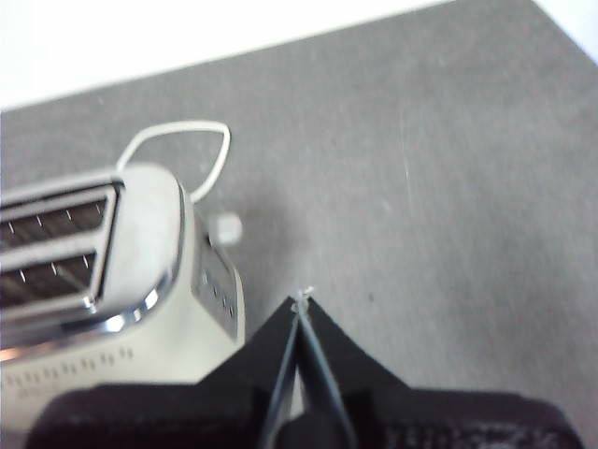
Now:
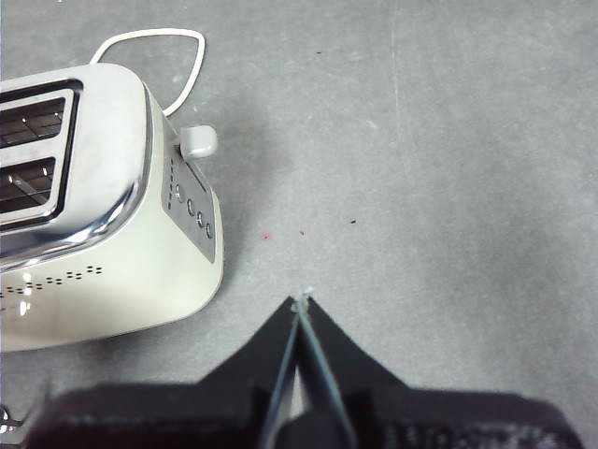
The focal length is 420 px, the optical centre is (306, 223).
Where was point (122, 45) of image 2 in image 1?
[156, 139]
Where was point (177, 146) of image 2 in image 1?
[205, 233]
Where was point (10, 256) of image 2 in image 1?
[50, 341]
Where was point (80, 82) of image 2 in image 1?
[122, 182]
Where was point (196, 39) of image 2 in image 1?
[222, 134]
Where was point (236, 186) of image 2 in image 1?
[258, 266]
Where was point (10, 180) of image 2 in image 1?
[54, 270]
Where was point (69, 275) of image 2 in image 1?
[103, 360]
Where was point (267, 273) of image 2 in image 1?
hidden
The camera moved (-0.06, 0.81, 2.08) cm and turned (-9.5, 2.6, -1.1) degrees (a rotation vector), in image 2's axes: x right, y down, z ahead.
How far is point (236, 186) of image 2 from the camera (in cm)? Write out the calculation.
Same point in image 1: (258, 266)
Lens distortion: small
Without the rotation = (258, 266) rotated by (9.5, -2.6, 1.1) degrees = (239, 195)
Shift in y = 195 - 186 = 9 px, too small to triangulate
Estimated depth ≈ 45.9 cm
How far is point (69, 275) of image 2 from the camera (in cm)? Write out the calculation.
Same point in image 1: (103, 360)
Lens distortion: small
Without the rotation = (103, 360) rotated by (9.5, -2.6, 1.1) degrees = (85, 285)
Shift in x = 85 - 69 = 16 px
Pixels from centre = 85 - 306 = -221 px
Depth = (focal length × move right - pixels from centre × move ahead) / shift = (420 × (-0.06) - (-221) × 2.08) / 16 = (-25.2 - (-459.68)) / 16 = 434.48 / 16 = 27.2 cm
